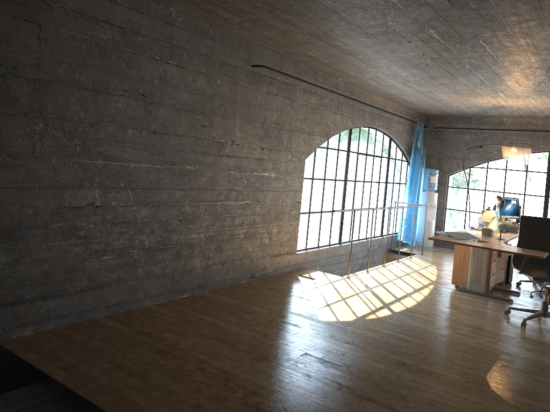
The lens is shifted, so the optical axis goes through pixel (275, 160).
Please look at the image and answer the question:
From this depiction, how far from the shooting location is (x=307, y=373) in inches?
118

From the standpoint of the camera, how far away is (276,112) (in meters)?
5.31

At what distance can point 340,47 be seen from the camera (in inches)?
186

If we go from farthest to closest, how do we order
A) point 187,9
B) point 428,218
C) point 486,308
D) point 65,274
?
point 428,218 → point 486,308 → point 187,9 → point 65,274

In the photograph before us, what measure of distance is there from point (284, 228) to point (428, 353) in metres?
2.41

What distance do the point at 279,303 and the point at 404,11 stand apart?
2760 mm

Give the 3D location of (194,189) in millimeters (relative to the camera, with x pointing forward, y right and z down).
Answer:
(4356, -738, 268)

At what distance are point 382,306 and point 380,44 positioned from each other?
2540 millimetres

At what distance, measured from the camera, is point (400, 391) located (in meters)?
2.87

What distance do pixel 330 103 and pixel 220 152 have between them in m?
2.20

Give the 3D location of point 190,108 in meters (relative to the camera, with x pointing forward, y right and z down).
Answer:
(4.24, -0.75, -0.46)

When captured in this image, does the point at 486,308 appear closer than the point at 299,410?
No

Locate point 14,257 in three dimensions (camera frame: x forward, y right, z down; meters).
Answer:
(3.07, -1.69, 0.63)

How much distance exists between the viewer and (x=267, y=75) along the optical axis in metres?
5.12

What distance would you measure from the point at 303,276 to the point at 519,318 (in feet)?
7.53

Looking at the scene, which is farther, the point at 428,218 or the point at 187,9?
the point at 428,218

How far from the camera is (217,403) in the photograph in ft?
8.28

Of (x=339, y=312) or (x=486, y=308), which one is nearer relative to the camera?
(x=339, y=312)

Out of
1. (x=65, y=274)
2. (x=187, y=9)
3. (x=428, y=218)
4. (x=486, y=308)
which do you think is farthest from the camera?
(x=428, y=218)

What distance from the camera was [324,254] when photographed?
6448mm

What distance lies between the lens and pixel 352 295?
4.96m

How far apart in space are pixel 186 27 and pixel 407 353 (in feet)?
10.4

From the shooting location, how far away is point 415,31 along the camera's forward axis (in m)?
3.98
